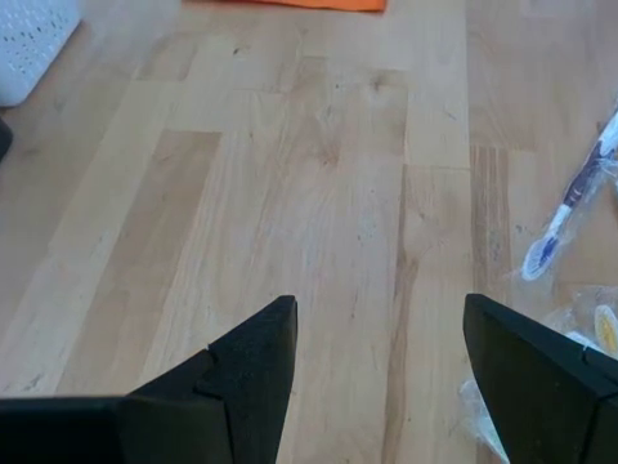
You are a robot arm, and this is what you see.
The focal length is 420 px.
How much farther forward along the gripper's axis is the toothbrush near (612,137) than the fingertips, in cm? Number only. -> 20.4
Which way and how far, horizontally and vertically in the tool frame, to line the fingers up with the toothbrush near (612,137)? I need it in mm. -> right: 183, up: 21
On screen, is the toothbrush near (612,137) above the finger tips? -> yes
